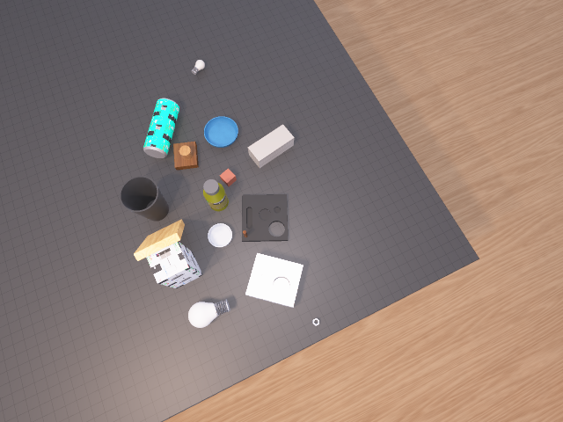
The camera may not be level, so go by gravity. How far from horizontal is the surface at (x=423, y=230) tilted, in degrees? 0
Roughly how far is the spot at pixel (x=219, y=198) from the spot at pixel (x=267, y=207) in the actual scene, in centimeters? 11.6
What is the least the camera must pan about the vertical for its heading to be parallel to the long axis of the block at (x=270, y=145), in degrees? 51
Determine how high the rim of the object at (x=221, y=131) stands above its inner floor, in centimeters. 1.6
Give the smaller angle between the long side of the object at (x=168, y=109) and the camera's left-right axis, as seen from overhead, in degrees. 82
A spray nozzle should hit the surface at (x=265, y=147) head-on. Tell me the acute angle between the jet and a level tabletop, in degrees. 90
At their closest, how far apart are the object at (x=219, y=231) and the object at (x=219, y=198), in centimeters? 3.3
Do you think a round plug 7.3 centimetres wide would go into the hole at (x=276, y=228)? no
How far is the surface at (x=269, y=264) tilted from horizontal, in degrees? 0
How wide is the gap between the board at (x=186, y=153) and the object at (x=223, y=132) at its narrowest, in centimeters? 2.4
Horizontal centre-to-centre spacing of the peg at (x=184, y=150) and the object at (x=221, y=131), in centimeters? 9.7
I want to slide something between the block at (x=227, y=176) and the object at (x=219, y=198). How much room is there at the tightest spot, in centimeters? 2.0
